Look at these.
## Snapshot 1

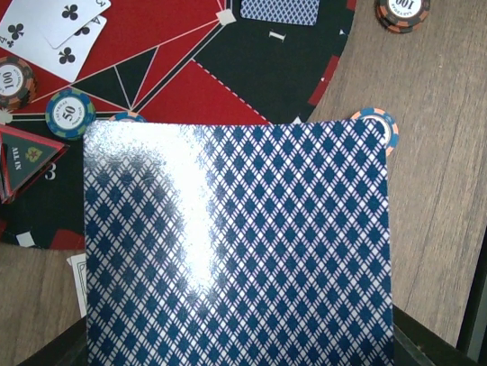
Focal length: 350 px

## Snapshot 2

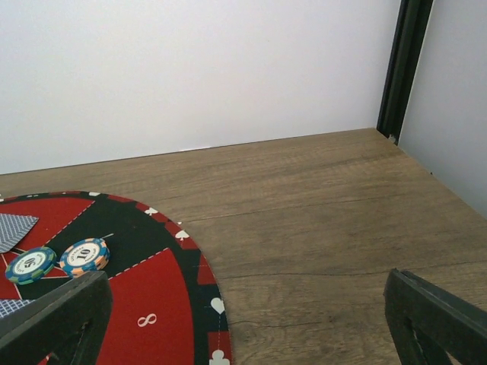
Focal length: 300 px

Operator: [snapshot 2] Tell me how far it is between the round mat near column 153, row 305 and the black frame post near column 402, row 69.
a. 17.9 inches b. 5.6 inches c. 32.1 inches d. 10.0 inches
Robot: a
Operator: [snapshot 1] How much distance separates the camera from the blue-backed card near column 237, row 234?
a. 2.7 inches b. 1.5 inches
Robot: a
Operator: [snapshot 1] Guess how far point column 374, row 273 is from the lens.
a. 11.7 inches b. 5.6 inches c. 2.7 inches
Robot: c
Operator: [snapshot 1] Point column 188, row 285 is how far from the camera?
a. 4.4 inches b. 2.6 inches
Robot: b
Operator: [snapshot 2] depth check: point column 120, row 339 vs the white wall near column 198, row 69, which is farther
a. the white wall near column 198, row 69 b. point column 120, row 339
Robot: a
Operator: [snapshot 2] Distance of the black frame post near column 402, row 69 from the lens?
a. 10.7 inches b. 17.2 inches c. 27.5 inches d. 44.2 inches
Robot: b
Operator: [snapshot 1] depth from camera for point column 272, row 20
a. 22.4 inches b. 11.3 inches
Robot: b
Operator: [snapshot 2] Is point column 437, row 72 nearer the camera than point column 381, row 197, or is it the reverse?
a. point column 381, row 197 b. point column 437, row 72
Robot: a
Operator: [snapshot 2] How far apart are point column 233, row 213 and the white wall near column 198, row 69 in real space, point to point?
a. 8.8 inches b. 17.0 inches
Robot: a
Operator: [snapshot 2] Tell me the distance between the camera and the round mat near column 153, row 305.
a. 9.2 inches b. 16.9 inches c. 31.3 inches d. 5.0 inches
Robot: a
